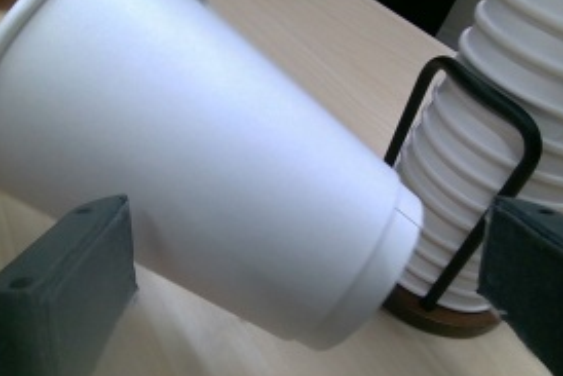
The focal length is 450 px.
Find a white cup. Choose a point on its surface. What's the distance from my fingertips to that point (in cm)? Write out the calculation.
Where the fingertips would meet: pixel (303, 216), depth: about 11.2 cm
White cup: pixel (128, 101), depth: about 10.2 cm
Ahead = object depth - fingertip depth = 10.2 - 11.2 = -1.0 cm
Right of the fingertips: about -4.1 cm
Down from the fingertips: about -2.7 cm
Straight-line distance = sqrt(ahead^2 + right^2 + down^2) = sqrt((-1.0)^2 + (-4.1)^2 + (-2.7)^2) = 5.0 cm
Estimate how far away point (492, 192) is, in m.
0.191
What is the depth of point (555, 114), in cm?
16.3
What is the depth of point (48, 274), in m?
0.065
